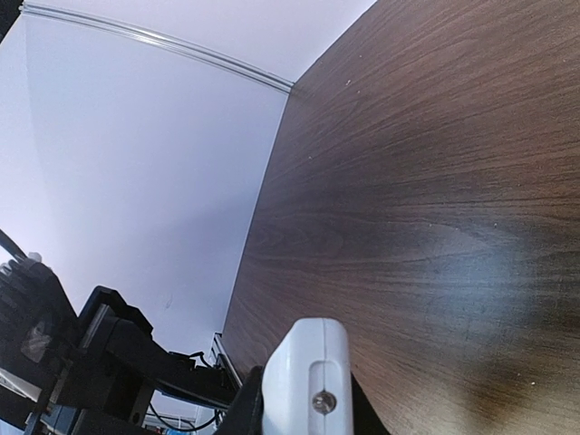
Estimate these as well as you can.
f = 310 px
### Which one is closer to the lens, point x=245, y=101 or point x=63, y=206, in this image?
point x=63, y=206

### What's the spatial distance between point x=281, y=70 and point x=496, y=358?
~0.85 m

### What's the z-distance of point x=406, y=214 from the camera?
~0.25 m

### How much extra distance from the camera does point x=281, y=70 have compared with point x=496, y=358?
~0.67 m

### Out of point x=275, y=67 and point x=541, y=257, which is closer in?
point x=541, y=257

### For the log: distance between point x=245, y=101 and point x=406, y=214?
~0.69 m

